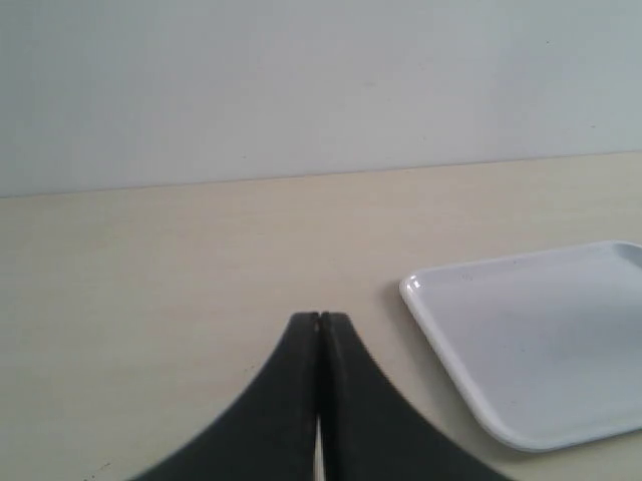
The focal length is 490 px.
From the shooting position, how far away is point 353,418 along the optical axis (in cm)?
7.4

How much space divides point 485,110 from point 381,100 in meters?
0.146

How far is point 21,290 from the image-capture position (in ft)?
1.564

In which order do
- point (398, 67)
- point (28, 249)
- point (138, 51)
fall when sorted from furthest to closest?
point (398, 67), point (138, 51), point (28, 249)

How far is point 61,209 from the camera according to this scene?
622 millimetres

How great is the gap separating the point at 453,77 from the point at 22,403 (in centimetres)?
58.1

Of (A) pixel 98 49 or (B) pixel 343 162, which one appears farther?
(B) pixel 343 162

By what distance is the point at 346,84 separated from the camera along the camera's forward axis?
63.6 cm

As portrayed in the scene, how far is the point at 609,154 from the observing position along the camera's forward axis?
0.727 meters

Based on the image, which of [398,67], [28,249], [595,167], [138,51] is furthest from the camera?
[595,167]

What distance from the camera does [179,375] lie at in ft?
1.234

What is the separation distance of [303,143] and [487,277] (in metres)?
0.311

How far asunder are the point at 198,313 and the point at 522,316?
0.919ft

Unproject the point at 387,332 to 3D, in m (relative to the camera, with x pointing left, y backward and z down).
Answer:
(-0.057, -0.410, 0.095)

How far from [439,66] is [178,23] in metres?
0.326

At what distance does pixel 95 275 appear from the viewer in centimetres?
49.5

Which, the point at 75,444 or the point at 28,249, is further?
the point at 28,249

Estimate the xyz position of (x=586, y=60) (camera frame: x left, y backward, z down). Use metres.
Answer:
(-0.353, -0.659, -0.208)

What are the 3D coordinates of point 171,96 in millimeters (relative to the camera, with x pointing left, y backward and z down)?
(184, -616, -151)

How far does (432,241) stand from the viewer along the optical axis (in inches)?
20.98

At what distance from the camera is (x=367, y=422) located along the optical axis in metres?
0.073

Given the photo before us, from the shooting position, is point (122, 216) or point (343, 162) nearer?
point (122, 216)

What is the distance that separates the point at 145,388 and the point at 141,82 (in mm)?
385
